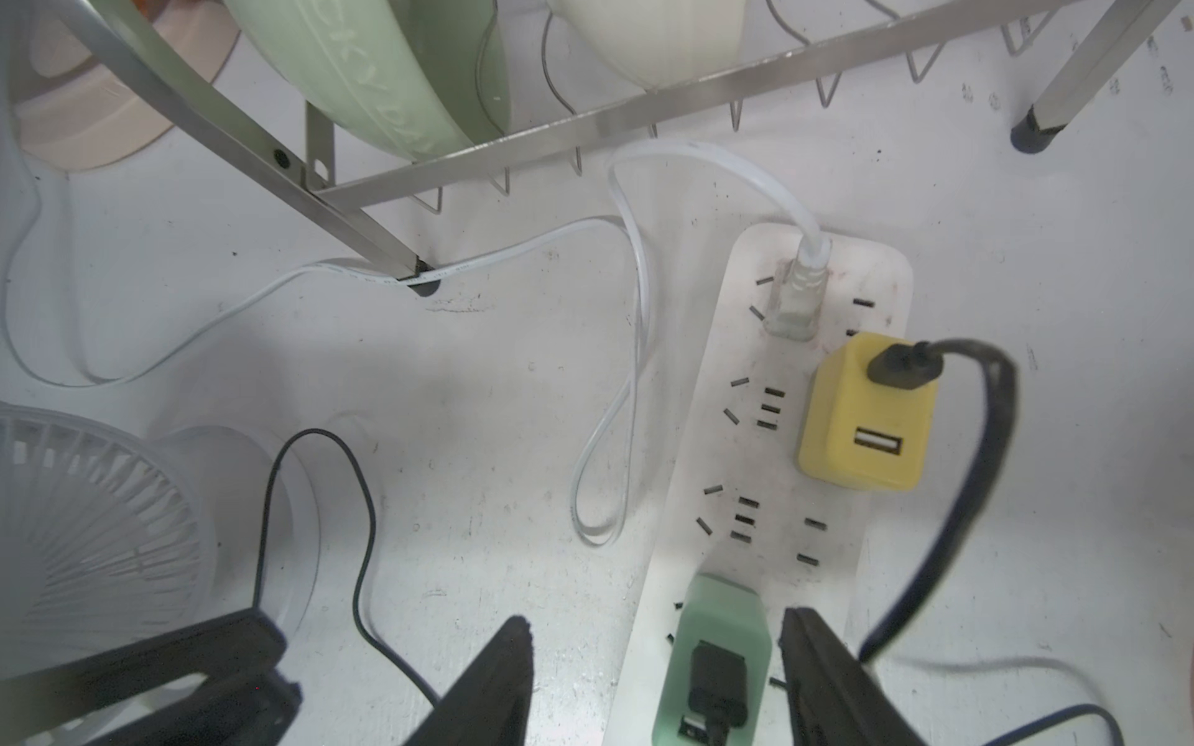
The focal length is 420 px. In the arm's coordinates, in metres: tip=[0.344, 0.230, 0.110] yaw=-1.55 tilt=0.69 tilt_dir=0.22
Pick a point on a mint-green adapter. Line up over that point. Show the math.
Mint-green adapter: pixel (717, 621)
Going straight down, the gripper lands at: (657, 551)
Gap right in the image ≈ 0.023 m
Gap up in the image ≈ -0.013 m
Image right, in the arm's axes = (cos(yaw), sin(yaw)) = (cos(-1.55), sin(-1.55)) = (0.021, -1.000)
Image up, in the arm's axes = (-sin(yaw), cos(yaw)) = (1.000, 0.021)
Move = gap right × image right + gap up × image up = 0.023 × (0.021, -1.000) + (-0.013) × (1.000, 0.021) = (-0.013, -0.023) m
Target = tip + move = (0.344, 0.230) + (-0.013, -0.023) = (0.331, 0.207) m
Distance to move = √((-0.013)² + (-0.023)²) = 0.026 m
Lined up before moving (within 0.02 m)? 0.026 ≥ 0.02, so no
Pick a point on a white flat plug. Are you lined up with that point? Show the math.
White flat plug: pixel (798, 296)
Going straight down, the gripper lands at: (657, 551)
Gap right in the image ≈ 0.061 m
Gap up in the image ≈ 0.100 m
Image right, in the arm's axes = (cos(yaw), sin(yaw)) = (cos(-1.55), sin(-1.55)) = (0.021, -1.000)
Image up, in the arm's axes = (-sin(yaw), cos(yaw)) = (1.000, 0.021)
Move = gap right × image right + gap up × image up = 0.061 × (0.021, -1.000) + 0.100 × (1.000, 0.021) = (0.101, -0.059) m
Target = tip + move = (0.344, 0.230) + (0.101, -0.059) = (0.445, 0.171) m
Distance to move = √(0.101² + (-0.059)²) = 0.117 m
Lined up (within 0.02 m)? 0.117 ≥ 0.02, so no
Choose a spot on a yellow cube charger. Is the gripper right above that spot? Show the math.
Yellow cube charger: pixel (858, 419)
Going straight down, the gripper lands at: (657, 551)
Gap right in the image ≈ 0.067 m
Gap up in the image ≈ 0.048 m
Image right, in the arm's axes = (cos(yaw), sin(yaw)) = (cos(-1.55), sin(-1.55)) = (0.021, -1.000)
Image up, in the arm's axes = (-sin(yaw), cos(yaw)) = (1.000, 0.021)
Move = gap right × image right + gap up × image up = 0.067 × (0.021, -1.000) + 0.048 × (1.000, 0.021) = (0.049, -0.066) m
Target = tip + move = (0.344, 0.230) + (0.049, -0.066) = (0.393, 0.164) m
Distance to move = √(0.049² + (-0.066)²) = 0.082 m
Lined up (within 0.02 m)? 0.082 ≥ 0.02, so no
